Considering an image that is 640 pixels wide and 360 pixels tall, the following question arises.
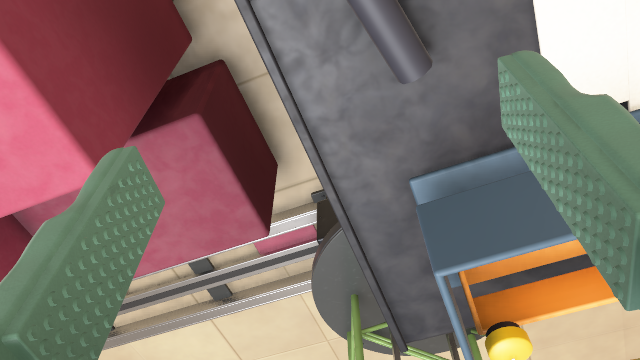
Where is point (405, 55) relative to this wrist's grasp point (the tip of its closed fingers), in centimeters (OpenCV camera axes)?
(7.6, -9.6, 29.2)

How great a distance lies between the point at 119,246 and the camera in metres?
0.13

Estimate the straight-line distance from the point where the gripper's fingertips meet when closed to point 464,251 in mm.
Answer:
323

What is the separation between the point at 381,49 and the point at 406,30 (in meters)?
0.03

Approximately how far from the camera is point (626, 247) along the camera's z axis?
81mm

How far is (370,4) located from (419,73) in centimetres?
7.7

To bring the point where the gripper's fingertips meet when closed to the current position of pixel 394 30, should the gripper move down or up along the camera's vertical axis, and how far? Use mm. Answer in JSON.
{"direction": "up", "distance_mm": 115}

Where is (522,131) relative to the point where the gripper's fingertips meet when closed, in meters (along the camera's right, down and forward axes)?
(0.050, 0.001, -0.024)

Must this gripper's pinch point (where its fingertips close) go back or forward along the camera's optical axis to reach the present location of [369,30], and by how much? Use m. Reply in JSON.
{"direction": "forward", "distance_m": 0.286}

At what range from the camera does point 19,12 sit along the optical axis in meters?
0.56

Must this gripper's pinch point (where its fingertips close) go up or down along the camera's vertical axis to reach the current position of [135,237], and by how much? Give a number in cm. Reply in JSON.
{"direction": "down", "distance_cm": 2.8}

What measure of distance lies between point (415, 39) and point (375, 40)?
35 millimetres

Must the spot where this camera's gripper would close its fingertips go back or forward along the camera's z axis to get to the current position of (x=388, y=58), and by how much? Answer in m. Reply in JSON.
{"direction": "forward", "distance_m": 0.299}

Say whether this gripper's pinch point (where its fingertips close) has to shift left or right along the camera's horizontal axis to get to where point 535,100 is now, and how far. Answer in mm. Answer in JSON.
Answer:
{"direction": "right", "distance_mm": 48}

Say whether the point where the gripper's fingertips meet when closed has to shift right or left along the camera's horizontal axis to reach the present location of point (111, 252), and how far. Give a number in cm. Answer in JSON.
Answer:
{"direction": "left", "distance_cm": 5.1}

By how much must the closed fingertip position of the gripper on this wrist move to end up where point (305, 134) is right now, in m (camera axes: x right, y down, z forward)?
(-0.014, -0.034, 0.365)

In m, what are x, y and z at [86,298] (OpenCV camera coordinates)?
(-0.051, 0.026, 0.110)

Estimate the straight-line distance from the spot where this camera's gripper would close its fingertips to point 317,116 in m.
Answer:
0.37

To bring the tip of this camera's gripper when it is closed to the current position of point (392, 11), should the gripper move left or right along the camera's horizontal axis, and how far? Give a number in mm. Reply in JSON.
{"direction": "right", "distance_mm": 62}

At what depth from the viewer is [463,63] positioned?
0.48m
